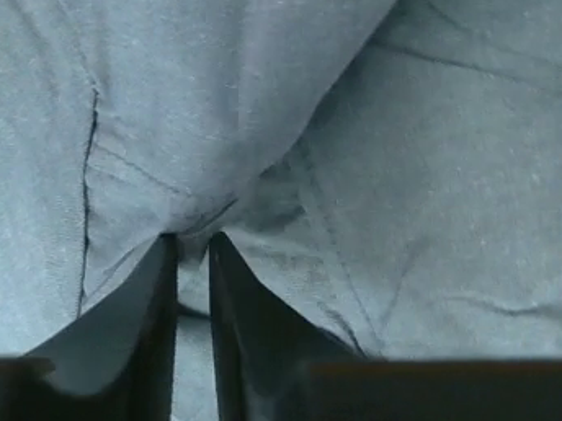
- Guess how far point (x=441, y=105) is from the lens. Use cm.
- 14.3 centimetres
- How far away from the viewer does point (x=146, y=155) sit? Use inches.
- 6.2 inches
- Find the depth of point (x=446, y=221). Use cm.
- 15.2 centimetres
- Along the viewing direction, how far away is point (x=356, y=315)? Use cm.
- 16.6 centimetres
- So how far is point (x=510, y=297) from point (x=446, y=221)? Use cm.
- 2.3 centimetres
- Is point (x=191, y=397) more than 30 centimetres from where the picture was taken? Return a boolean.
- false
